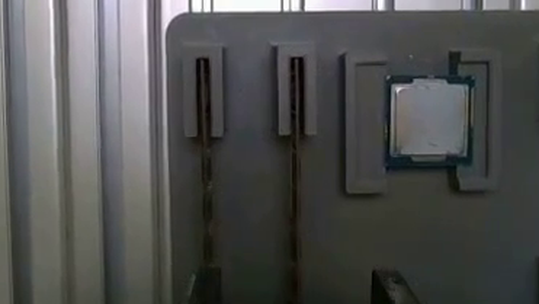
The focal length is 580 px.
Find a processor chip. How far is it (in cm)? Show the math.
Position in the image: (427, 108)
Endpoints: (430, 77), (430, 166)
Size in pixels = 166 - 77 = 89 px
Physical size: about 3.6 cm
Depth = focal length * physical size / size in pixels = 580 * 3.6 / 89 = 23.5 cm
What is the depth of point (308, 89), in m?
0.22
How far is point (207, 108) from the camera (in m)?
0.22
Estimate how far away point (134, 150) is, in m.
0.25
